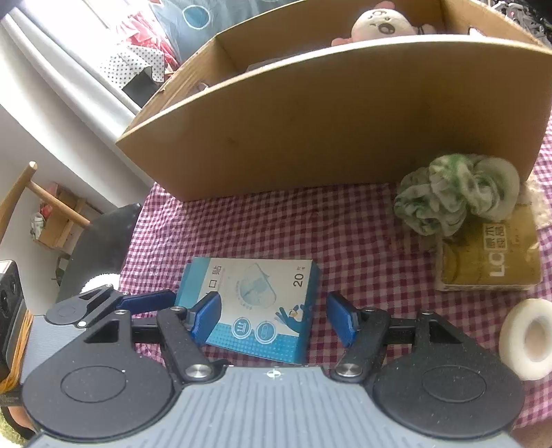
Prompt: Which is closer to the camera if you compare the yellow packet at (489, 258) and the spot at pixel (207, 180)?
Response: the yellow packet at (489, 258)

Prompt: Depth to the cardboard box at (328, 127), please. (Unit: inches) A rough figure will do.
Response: 6 in

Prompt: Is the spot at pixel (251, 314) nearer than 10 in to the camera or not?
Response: yes

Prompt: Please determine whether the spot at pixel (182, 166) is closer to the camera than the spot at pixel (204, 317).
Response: no

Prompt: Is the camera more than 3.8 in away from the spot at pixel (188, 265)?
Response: yes

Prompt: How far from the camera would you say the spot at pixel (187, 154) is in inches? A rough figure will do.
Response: 8 in

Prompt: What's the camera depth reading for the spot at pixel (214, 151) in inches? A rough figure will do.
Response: 8 in

